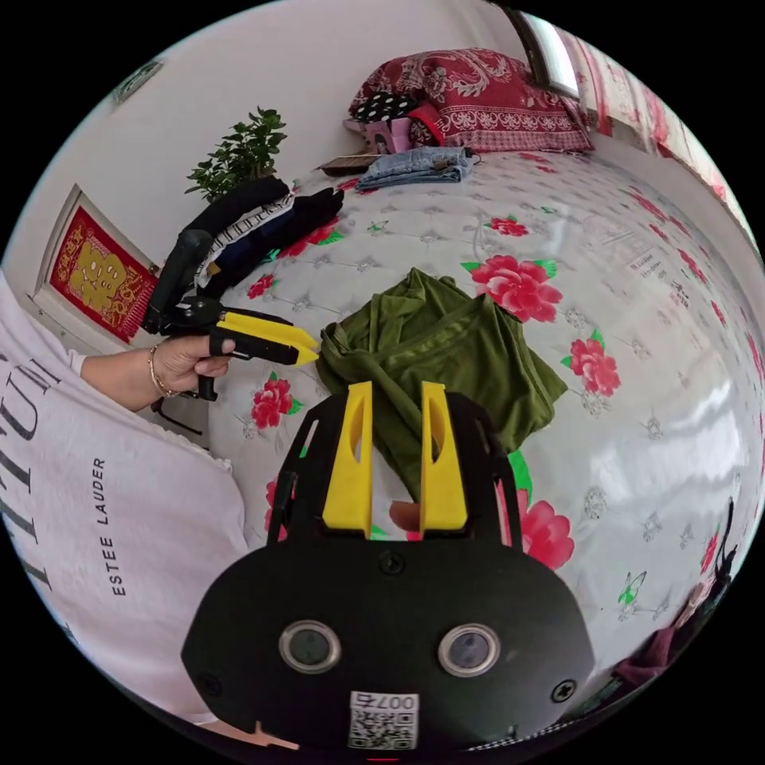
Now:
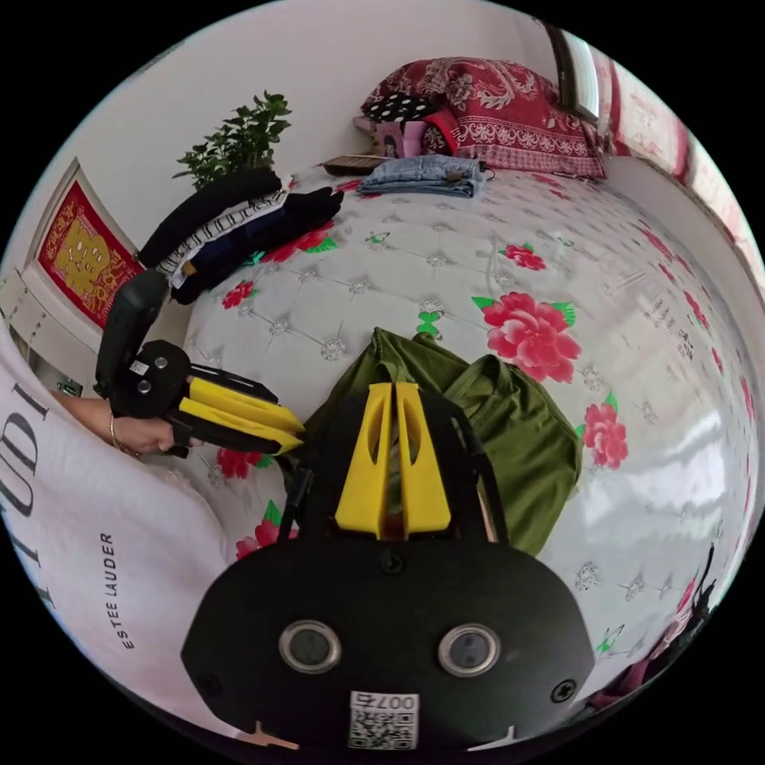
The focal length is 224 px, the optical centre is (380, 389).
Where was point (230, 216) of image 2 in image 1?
[247, 220]
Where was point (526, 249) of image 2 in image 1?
[509, 220]
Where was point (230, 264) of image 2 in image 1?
[250, 264]
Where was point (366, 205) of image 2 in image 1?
[365, 199]
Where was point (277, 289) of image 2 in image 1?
[295, 277]
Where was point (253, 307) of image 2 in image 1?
[275, 294]
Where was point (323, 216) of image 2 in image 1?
[328, 213]
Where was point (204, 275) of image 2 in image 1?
[227, 273]
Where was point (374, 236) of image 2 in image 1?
[375, 225]
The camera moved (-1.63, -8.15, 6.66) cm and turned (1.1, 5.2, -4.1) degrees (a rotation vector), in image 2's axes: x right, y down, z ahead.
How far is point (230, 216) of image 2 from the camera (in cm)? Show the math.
Same point in image 1: (247, 220)
Lens distortion: too large to triangulate
Depth by eye ≈ 41.9 cm
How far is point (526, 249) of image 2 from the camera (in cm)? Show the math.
Same point in image 1: (509, 220)
Lens distortion: too large to triangulate
Depth by eye ≈ 41.8 cm
